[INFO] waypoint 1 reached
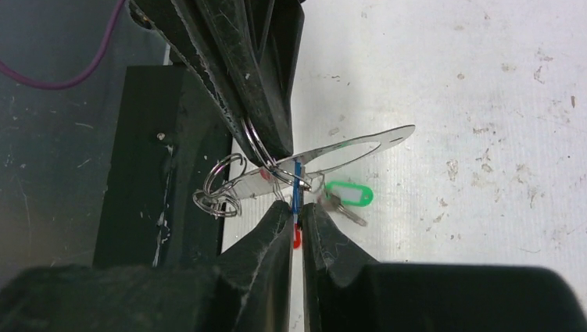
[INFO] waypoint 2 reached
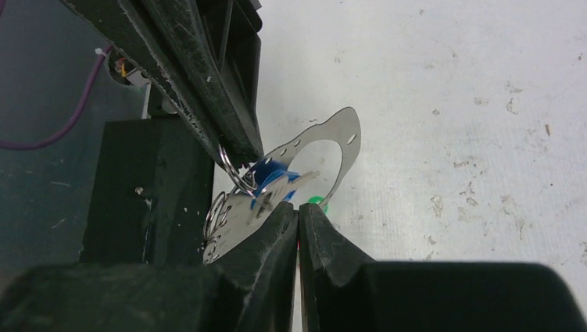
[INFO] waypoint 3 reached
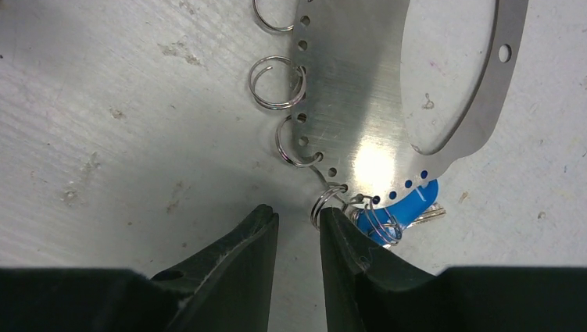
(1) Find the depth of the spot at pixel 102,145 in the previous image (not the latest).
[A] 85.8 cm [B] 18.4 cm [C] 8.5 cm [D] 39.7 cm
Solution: [D] 39.7 cm
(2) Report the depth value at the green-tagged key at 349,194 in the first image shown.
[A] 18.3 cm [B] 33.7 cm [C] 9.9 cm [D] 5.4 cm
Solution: [B] 33.7 cm
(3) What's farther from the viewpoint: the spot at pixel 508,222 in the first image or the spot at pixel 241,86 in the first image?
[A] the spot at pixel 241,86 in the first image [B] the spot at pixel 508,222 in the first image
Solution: [B] the spot at pixel 508,222 in the first image
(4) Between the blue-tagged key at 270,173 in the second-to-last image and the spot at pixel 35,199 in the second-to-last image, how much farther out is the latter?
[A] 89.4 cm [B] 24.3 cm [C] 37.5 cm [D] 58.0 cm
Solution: [B] 24.3 cm
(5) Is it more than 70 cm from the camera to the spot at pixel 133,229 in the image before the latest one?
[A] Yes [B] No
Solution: [B] No
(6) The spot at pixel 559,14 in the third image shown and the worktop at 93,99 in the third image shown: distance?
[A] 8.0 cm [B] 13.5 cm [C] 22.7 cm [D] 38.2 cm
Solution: [C] 22.7 cm
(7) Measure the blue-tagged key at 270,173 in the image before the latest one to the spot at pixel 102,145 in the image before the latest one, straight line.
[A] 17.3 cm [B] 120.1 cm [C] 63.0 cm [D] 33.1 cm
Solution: [D] 33.1 cm
